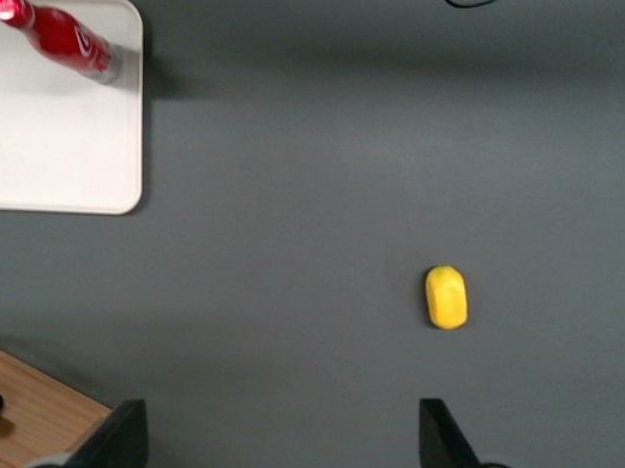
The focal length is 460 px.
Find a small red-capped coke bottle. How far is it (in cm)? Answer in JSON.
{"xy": [56, 35], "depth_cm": 44.9}
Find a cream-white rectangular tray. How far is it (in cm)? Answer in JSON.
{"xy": [19, 133], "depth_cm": 59.1}
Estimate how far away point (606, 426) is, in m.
0.625
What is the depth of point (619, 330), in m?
0.610
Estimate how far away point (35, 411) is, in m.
0.552
